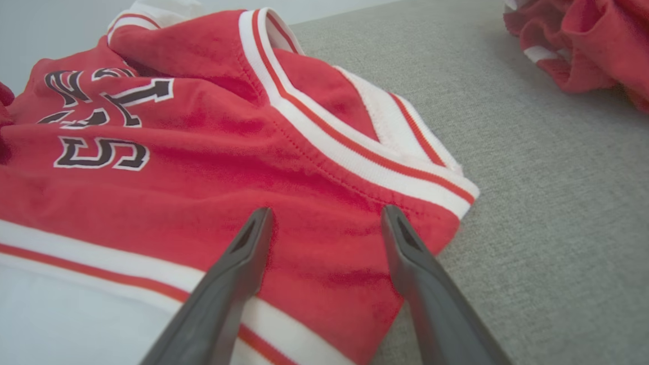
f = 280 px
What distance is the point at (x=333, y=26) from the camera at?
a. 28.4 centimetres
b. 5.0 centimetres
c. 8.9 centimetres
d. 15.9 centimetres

a

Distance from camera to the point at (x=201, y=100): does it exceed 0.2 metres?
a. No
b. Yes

a

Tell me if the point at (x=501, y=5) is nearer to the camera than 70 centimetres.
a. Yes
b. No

a

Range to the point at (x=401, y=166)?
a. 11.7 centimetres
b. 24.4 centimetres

a

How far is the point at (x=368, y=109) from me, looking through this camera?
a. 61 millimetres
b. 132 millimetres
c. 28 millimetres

b

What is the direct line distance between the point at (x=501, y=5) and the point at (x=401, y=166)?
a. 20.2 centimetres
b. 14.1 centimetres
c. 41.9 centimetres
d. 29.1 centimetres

d

